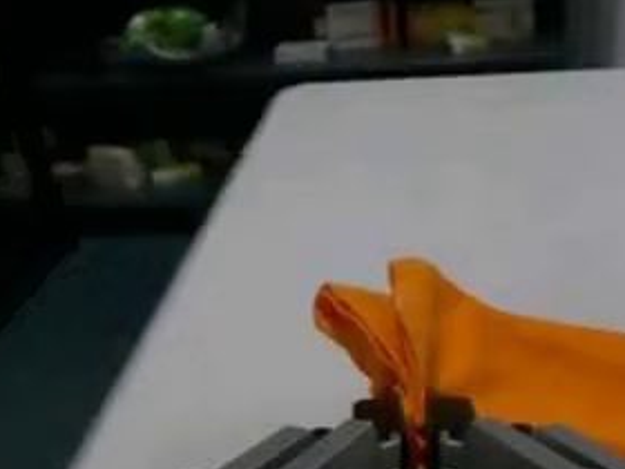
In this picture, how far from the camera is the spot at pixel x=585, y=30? I'd say 1.71 m.
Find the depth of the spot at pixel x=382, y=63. 1.76 m.
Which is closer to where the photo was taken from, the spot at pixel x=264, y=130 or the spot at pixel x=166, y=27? The spot at pixel x=264, y=130 sits closer.
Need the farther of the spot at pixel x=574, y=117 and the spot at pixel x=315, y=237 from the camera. It's the spot at pixel x=574, y=117.
